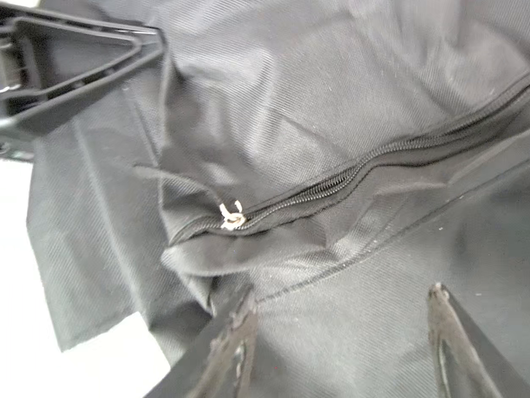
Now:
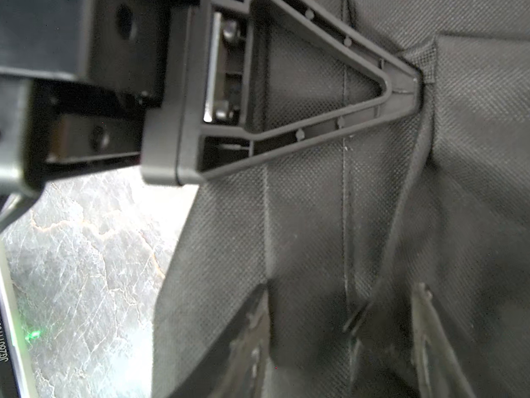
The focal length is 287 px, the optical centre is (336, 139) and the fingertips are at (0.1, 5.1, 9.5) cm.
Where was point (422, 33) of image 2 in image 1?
[149, 9]
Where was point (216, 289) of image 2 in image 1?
[61, 198]
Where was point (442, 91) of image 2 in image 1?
[168, 32]
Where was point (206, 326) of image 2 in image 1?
[61, 223]
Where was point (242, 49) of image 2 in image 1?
[22, 53]
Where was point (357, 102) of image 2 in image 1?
[117, 58]
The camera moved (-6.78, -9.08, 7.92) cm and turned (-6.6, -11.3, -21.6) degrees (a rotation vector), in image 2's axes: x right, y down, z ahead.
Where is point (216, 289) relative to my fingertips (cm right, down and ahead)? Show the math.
Same point in image 1: (61, 198)
Lens distortion: small
With the camera's turn undone = (61, 198) rotated by (6.6, 11.3, 21.6) degrees = (156, 79)
Disparity in y = 79 − 289 = -210 px
Pixels from centre = 79 − 139 = -60 px
Depth = (focal length × move down − pixels from centre × move ahead) / disparity = (287 × (-9.08) − (-60) × 7.92) / (-210) = (-2605.96 − (-475.2)) / (-210) = -2130.76 / (-210) = 10.1 cm
Right of the camera ≈ -4.3 cm
Down from the camera ≈ 5.0 cm
Offset = (right, down, depth) − fingertips = (-4.3, 5.0, 10.1) − (0.1, 5.1, 9.5) = (-4.4, -0.1, 0.6) cm
Between the fingers? maybe
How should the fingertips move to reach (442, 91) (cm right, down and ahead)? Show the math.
Same point in image 1: (168, 32)
Lens distortion: small
With the camera's turn undone = (168, 32) rotated by (6.6, 11.3, 21.6) degrees = (283, -41)
Disparity in x = 283 − 442 = -159 px
Pixels from centre = 283 − 336 = -53 px
Depth = (focal length × move right − pixels from centre × move ahead) / disparity = (287 × (-6.78) − (-53) × 7.92) / (-159) = (-1945.86 − (-419.76)) / (-159) = -1526.1 / (-159) = 9.6 cm
Right of the camera = (x − centre x) × depth / focal length = (442 − 336) × 9.6 / 287 = 3.5 cm
Down from the camera = (y − centre y) × depth / focal length = (91 − 139) × 9.6 / 287 = -1.6 cm
Offset = (right, down, depth) − fingertips = (3.5, -1.6, 9.6) − (0.1, 5.1, 9.5) = (3.4, -6.7, 0.1) cm
Between the fingers? no
